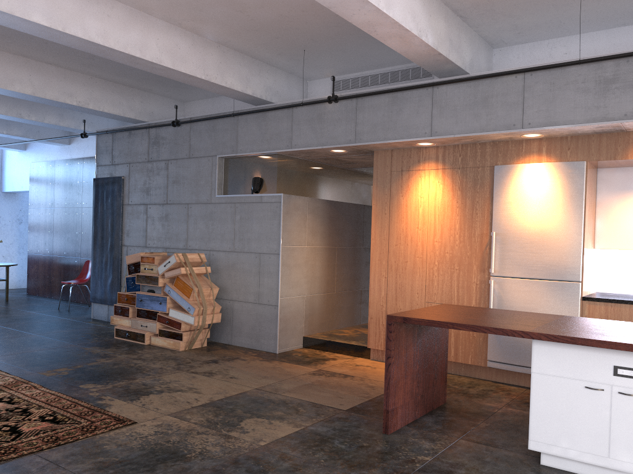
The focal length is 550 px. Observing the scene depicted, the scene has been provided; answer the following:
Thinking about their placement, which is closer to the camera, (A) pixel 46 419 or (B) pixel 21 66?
(A) pixel 46 419

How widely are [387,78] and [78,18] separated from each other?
4.04 meters

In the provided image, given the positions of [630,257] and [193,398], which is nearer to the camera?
[193,398]

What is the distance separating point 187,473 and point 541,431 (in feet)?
7.95

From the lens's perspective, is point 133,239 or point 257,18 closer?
point 257,18

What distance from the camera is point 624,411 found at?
11.6ft

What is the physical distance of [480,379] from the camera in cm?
626

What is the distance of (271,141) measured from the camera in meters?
7.41

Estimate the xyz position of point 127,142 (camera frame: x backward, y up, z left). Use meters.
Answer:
(-9.23, 1.79, 3.58)

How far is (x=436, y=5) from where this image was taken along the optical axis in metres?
5.38

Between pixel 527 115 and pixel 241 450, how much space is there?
4.11m

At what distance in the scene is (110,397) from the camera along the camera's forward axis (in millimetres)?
5152

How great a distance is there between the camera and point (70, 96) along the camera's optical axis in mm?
8236

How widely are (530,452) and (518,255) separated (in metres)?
2.41

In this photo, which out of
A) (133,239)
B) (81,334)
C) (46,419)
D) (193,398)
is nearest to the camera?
(46,419)

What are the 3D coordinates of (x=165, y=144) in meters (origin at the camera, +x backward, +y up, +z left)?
(-8.66, 1.65, 2.75)

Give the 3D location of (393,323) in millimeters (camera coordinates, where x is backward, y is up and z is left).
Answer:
(-4380, -594, -430)

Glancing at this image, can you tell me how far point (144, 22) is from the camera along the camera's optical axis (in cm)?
599

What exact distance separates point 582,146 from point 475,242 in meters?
1.51

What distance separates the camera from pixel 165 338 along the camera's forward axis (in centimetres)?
749

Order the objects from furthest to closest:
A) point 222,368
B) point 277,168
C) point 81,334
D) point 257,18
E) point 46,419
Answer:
point 81,334 → point 277,168 → point 222,368 → point 257,18 → point 46,419

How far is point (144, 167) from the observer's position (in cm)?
896

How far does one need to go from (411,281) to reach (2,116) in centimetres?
761
